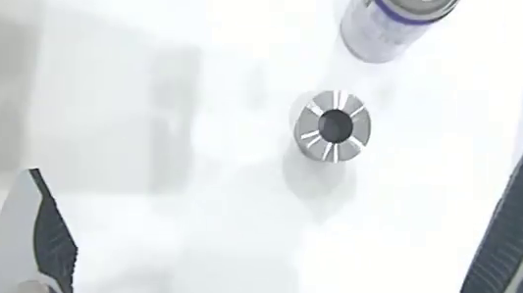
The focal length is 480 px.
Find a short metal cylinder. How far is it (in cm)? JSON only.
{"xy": [336, 122], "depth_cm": 25.7}
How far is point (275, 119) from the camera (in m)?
0.301
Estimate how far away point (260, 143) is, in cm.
30.0
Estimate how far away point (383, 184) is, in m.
0.302
